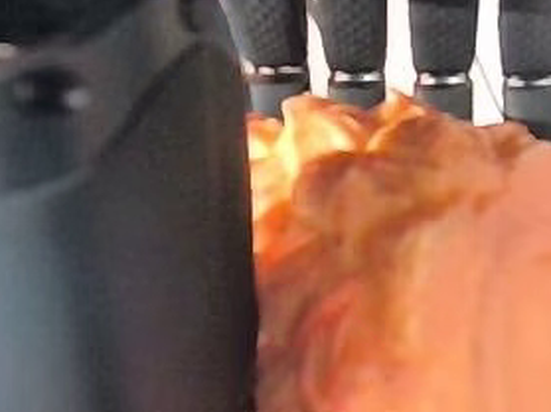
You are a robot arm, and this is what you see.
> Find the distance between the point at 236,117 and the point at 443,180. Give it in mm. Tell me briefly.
roughly 32 millimetres
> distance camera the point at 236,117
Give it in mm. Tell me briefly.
Around 61 millimetres.
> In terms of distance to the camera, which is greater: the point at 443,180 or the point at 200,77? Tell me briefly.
Probably the point at 443,180.
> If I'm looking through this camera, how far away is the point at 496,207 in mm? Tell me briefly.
76 millimetres.
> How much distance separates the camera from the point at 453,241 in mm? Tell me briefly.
The point at 453,241 sits about 73 millimetres away.
